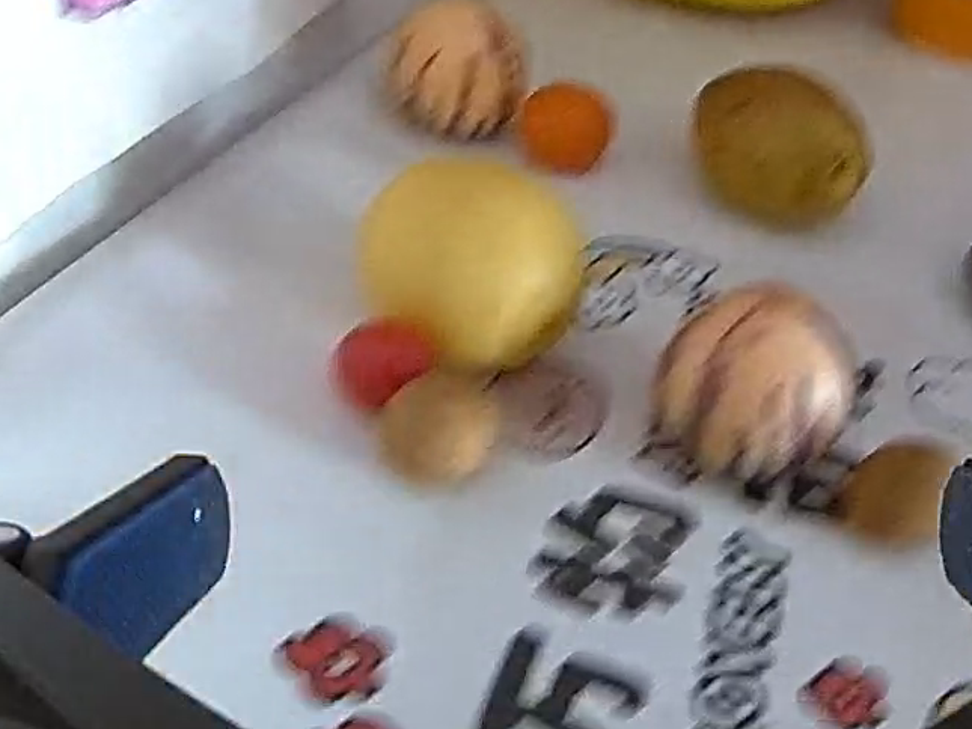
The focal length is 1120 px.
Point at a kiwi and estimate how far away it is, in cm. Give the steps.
Pixel: (779, 145)
Opposite edges: (690, 148), (870, 148)
Size in pixels = 870 - 690 = 180 px
True size: about 6.2 cm
Distance from the camera = focal length * true size / size in pixels = 1120 * 6.2 / 180 = 38.6 cm
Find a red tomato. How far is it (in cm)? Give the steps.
Pixel: (380, 360)
Opposite edges: (339, 390), (415, 332)
Size in pixels = sqrt((415 - 339)^2 + (390 - 332)^2) = 96 px
True size: about 2.4 cm
Distance from the camera = focal length * true size / size in pixels = 1120 * 2.4 / 96 = 28.0 cm
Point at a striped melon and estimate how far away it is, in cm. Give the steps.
Pixel: (749, 380)
Opposite edges: (662, 353), (850, 415)
Size in pixels = sqrt((850 - 662)^2 + (415 - 353)^2) = 198 px
True size: about 4.9 cm
Distance from the camera = focal length * true size / size in pixels = 1120 * 4.9 / 198 = 27.7 cm
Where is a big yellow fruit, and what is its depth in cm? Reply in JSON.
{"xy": [470, 262], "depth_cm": 27.4}
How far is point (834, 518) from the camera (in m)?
0.27
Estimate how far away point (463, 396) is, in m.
0.26
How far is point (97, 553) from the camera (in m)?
0.10
